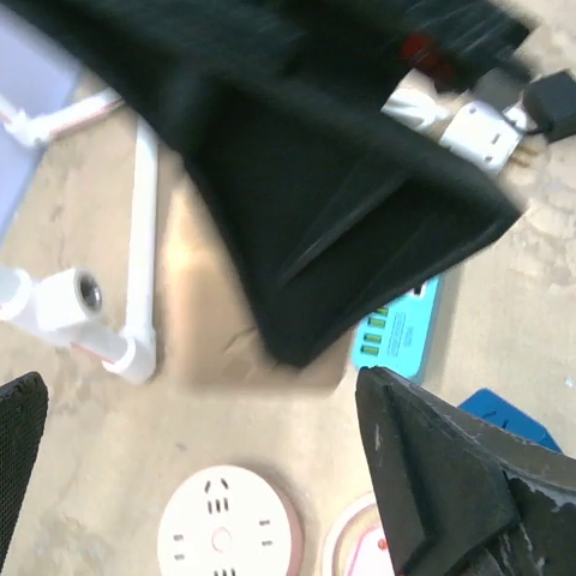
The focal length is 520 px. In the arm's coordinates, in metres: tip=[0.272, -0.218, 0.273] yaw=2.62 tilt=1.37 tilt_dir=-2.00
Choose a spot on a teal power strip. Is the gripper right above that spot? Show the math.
Teal power strip: at (391, 335)
Where the gripper would land: (231, 394)
Error right in the image: about 0.034 m
Error up in the image: about 0.104 m
Image right, in the arm's axes = (cos(yaw), sin(yaw)) = (cos(2.62), sin(2.62)) = (-0.867, 0.498)
Image up, in the arm's axes = (-sin(yaw), cos(yaw)) = (-0.498, -0.867)
Move = error right * image right + error up * image up = 0.034 * (-0.867, 0.498) + 0.104 * (-0.498, -0.867) = (-0.081, -0.073) m
Goal = tip + move = (0.272, -0.218) + (-0.081, -0.073) = (0.191, -0.291) m
Length of the move = sqrt((-0.081)^2 + (-0.073)^2) = 0.109 m
Lined up (within 0.02 m)? 0.109 >= 0.02, so no
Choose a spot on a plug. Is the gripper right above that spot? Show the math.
Plug: at (562, 108)
Where the gripper would land: (231, 394)
Error right in the image: about 0.190 m
Error up in the image: about 0.273 m
Image right, in the arm's axes = (cos(yaw), sin(yaw)) = (cos(2.62), sin(2.62)) = (-0.867, 0.498)
Image up, in the arm's axes = (-sin(yaw), cos(yaw)) = (-0.498, -0.867)
Move = error right * image right + error up * image up = 0.190 * (-0.867, 0.498) + 0.273 * (-0.498, -0.867) = (-0.301, -0.142) m
Goal = tip + move = (0.272, -0.218) + (-0.301, -0.142) = (-0.029, -0.360) m
Length of the move = sqrt((-0.301)^2 + (-0.142)^2) = 0.333 m
Lined up (within 0.02 m)? 0.333 >= 0.02, so no
